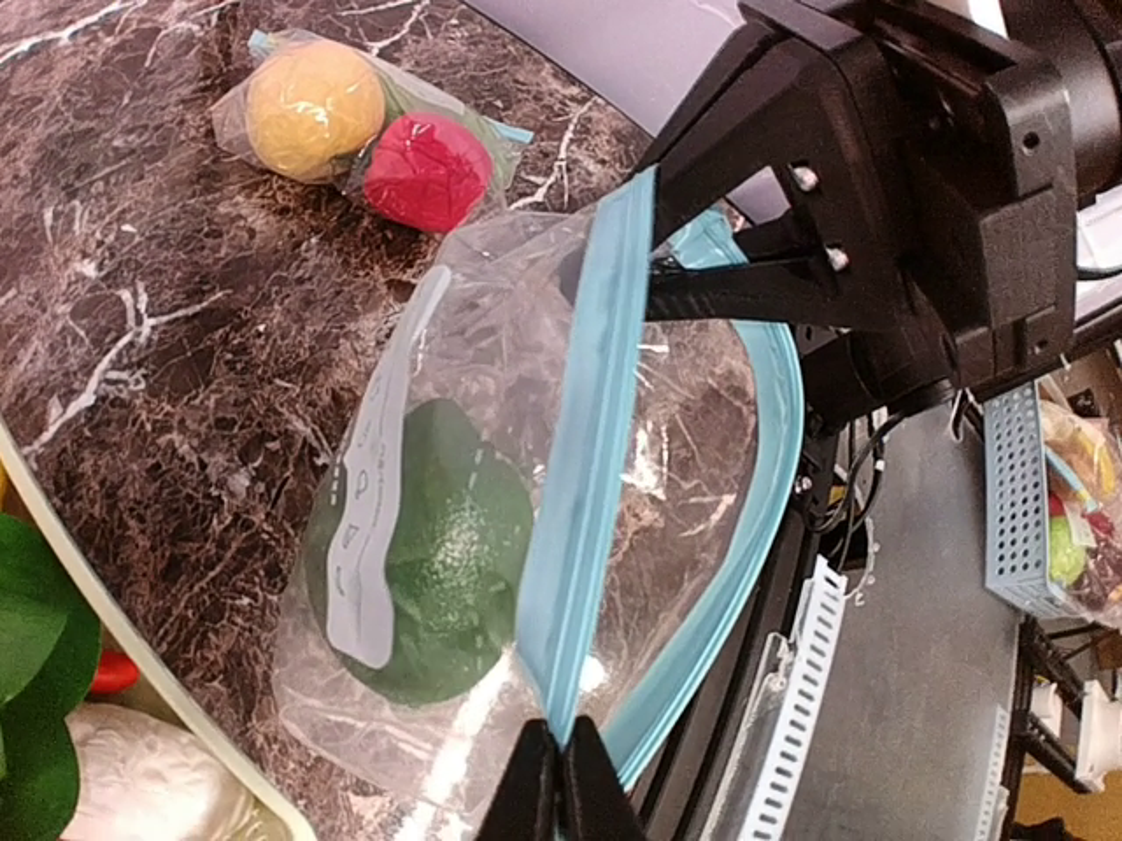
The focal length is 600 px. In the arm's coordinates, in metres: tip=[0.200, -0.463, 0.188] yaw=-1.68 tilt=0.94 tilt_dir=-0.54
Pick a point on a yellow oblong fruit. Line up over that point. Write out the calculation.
Yellow oblong fruit: pixel (312, 100)
Spot straight below the gripper: (363, 692)
Offset right in the picture ≈ -0.071 m
Offset up in the picture ≈ 0.259 m
Picture right, in the arm's axes = (cos(yaw), sin(yaw)) = (cos(-1.68), sin(-1.68)) = (-0.109, -0.994)
Picture up, in the arm's axes = (-sin(yaw), cos(yaw)) = (0.994, -0.109)
Move = offset right × picture right + offset up × picture up = -0.071 × (-0.109, -0.994) + 0.259 × (0.994, -0.109) = (0.265, 0.042) m
New position = tip + move = (0.200, -0.463) + (0.265, 0.042) = (0.465, -0.421) m
Length of the move = √(0.265² + 0.042²) = 0.268 m
Lined up before the move (within 0.02 m)? 0.268 ≥ 0.02, so no
